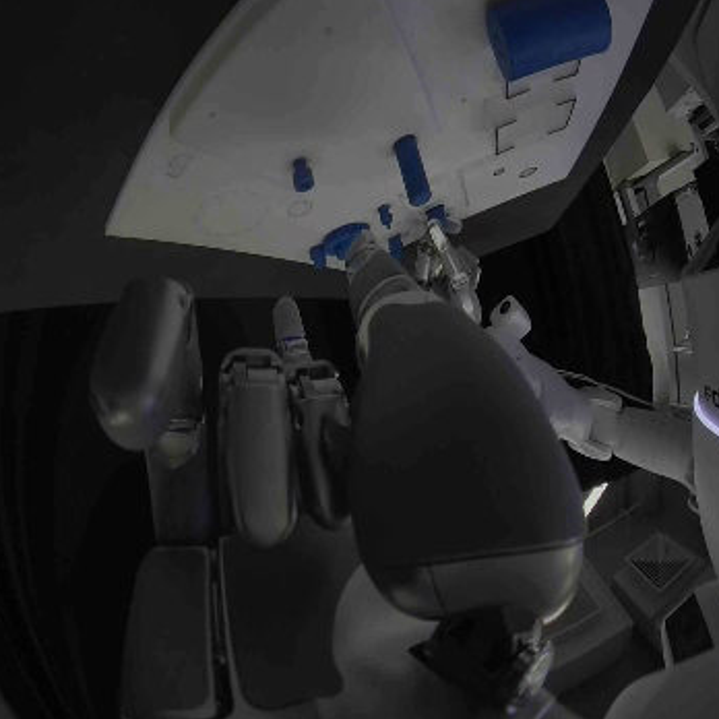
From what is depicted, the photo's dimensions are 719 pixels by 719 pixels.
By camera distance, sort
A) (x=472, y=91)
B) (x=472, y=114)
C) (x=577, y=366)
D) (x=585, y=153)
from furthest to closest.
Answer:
(x=577, y=366) → (x=585, y=153) → (x=472, y=114) → (x=472, y=91)

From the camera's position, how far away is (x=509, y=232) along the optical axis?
1.778ft

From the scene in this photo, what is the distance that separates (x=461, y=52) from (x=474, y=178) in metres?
0.154

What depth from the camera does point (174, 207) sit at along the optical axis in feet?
0.543

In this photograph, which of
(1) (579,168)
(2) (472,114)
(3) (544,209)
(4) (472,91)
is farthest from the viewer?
(3) (544,209)

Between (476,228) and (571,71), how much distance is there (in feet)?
1.178

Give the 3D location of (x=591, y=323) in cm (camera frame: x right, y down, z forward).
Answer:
(120.1, -13.1, 113.0)

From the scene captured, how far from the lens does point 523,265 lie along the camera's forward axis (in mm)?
1317

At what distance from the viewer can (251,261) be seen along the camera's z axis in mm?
315

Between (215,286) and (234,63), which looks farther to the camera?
(215,286)

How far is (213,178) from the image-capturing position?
15.8cm

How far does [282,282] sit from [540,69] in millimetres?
405

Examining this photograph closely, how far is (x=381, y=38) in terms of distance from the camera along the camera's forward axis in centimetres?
8.8

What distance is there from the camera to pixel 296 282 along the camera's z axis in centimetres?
46.2

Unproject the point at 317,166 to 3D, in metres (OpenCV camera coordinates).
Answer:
(-0.028, -0.103, 0.165)

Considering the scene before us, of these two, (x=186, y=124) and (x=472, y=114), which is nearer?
(x=186, y=124)

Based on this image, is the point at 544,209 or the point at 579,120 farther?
the point at 544,209

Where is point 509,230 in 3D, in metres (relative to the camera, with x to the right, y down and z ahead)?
(0.325, -0.220, 0.522)

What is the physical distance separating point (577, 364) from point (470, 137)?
1467 millimetres

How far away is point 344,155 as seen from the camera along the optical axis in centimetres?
16.3

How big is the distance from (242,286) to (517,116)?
37.8cm

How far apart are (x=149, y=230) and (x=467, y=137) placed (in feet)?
0.886

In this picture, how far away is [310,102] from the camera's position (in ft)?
0.372
